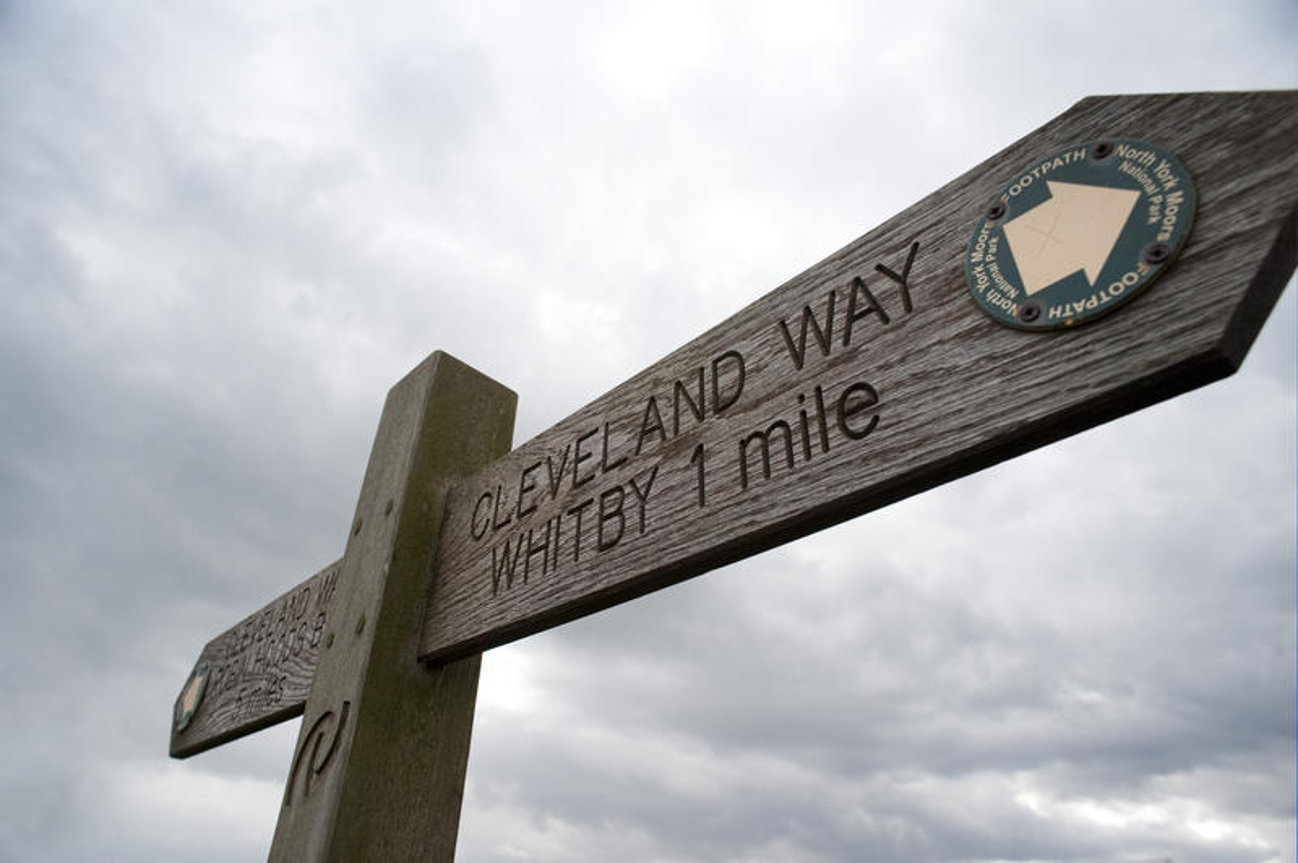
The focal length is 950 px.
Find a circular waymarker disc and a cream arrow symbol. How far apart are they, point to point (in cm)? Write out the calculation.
Circular waymarker disc: at (1079, 234), depth ≈ 27.9 cm
Cream arrow symbol: at (1068, 232), depth ≈ 28.3 cm
Difference across the image ≈ 0.2 cm
Depth difference = 28.3 - 27.9 = 0.4 cm
Distance = √(difference across the image² + depth difference²) = √(0.2² + 0.4²) = 0.4 cm
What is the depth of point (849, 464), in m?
0.306
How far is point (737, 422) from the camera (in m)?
0.355
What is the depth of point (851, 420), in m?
0.314
